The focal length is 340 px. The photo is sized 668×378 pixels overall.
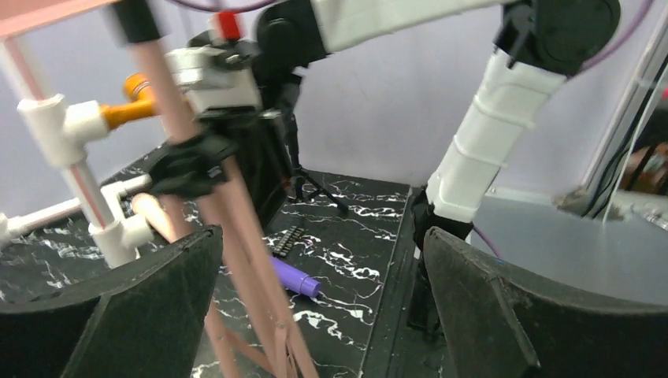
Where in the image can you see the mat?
[295, 276]

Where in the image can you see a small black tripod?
(316, 185)

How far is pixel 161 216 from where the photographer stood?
63.3 centimetres

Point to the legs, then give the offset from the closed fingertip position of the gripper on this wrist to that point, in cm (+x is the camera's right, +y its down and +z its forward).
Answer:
(236,260), offset (-6.9, 3.5, 11.6)

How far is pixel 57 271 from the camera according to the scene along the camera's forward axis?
1.895ft

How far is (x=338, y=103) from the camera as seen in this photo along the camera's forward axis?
72.3cm

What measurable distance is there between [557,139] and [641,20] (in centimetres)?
20.7

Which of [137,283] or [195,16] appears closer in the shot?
[137,283]

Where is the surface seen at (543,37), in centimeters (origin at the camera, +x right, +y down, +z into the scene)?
(18.2, -13.1, 28.4)

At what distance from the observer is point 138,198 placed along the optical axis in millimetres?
673

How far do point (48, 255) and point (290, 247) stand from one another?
44.2 cm

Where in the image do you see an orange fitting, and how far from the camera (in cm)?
(134,110), 36.1 cm

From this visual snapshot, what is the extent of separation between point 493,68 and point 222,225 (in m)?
0.29

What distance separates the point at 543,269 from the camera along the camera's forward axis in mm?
531

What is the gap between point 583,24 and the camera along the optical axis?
0.28 metres

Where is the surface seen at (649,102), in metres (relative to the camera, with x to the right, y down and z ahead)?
(0.488, -0.136, 0.510)

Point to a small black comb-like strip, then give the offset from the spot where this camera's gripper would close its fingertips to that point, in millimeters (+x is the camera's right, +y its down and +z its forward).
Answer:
[285,238], offset (-74, 65, 465)

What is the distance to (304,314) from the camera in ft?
1.60

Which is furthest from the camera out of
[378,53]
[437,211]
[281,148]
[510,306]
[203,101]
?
[378,53]

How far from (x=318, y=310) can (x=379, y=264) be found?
12.8 cm

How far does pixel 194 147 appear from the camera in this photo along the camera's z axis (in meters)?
0.21

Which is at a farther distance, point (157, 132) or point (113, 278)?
point (157, 132)
